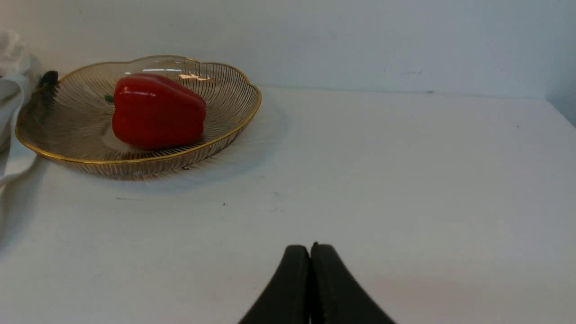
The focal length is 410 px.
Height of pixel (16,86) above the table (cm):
6
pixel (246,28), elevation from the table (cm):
8
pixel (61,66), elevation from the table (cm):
2
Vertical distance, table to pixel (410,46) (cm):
6
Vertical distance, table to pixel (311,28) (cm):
8
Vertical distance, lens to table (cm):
23
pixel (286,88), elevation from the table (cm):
0
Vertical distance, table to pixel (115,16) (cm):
9
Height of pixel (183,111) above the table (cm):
5
